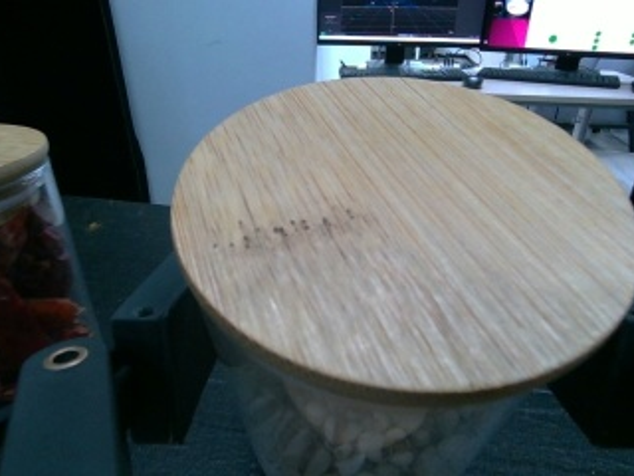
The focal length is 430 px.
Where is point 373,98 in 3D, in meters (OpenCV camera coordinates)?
(0.013, -0.031, 0.095)

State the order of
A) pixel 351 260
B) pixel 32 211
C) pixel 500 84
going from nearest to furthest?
pixel 351 260, pixel 32 211, pixel 500 84

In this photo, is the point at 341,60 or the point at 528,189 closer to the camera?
the point at 528,189

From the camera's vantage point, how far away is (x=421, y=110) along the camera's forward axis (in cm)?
9.2

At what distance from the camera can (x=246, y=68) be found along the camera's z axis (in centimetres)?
186.5

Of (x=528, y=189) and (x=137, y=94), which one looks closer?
(x=528, y=189)

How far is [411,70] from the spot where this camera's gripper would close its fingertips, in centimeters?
170.8

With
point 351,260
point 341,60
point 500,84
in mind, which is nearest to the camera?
point 351,260

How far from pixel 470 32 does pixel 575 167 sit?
6.735ft

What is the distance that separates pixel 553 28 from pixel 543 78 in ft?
1.073

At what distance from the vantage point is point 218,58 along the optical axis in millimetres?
1854

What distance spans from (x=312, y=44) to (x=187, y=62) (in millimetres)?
540

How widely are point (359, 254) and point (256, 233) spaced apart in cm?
1.6

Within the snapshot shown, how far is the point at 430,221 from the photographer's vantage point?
0.069 m

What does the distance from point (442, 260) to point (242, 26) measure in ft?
6.495

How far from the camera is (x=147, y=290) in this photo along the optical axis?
78 millimetres

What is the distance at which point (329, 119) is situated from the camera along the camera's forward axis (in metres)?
0.089

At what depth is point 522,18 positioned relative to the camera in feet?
5.596

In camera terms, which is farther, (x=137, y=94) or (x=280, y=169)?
(x=137, y=94)

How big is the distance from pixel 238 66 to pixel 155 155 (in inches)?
21.97

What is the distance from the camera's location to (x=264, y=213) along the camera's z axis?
0.229ft

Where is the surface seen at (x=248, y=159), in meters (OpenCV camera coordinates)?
(-0.012, -0.014, 0.079)

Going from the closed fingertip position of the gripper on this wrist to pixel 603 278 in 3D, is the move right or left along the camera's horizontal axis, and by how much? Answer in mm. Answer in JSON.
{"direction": "right", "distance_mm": 29}

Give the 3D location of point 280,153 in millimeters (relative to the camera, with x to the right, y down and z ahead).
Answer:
(-7, -16, 81)

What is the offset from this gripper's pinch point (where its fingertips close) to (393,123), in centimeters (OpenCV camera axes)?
(0.3, -3.0, -2.4)

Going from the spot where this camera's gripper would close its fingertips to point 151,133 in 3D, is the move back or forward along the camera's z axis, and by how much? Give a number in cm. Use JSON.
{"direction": "forward", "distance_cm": 185.8}

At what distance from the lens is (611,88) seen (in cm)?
137.3
